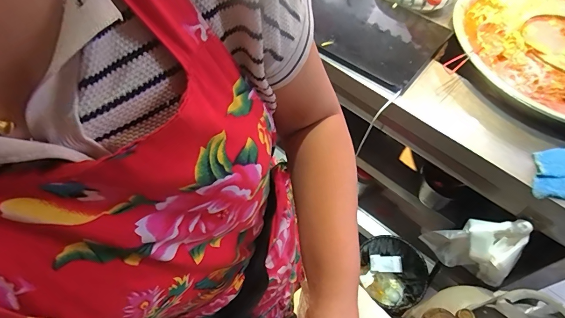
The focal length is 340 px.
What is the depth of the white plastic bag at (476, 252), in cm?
85.9
